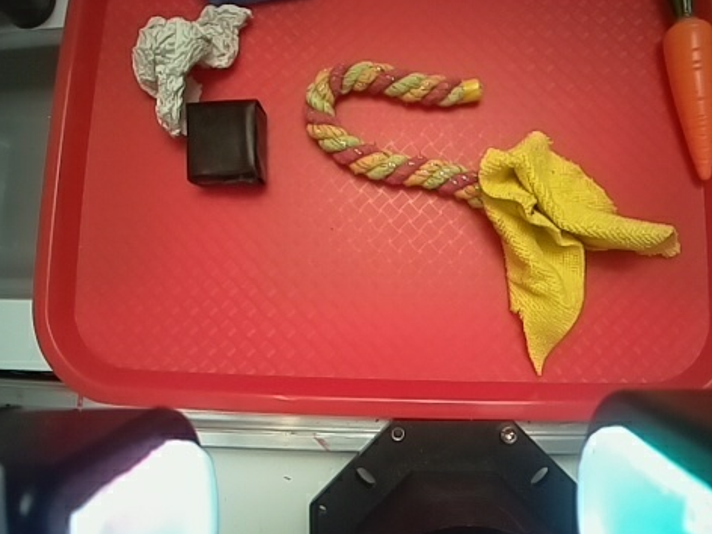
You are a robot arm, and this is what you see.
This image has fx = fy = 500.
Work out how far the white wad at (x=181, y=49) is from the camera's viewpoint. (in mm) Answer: Approximately 304 millimeters
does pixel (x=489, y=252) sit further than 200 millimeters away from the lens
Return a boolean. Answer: True
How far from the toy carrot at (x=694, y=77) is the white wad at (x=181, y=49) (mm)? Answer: Approximately 321 millimeters
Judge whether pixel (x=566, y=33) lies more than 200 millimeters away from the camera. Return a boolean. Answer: True
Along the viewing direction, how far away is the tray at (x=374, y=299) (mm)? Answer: Approximately 314 millimeters
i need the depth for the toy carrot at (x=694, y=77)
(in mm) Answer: Approximately 289 millimeters
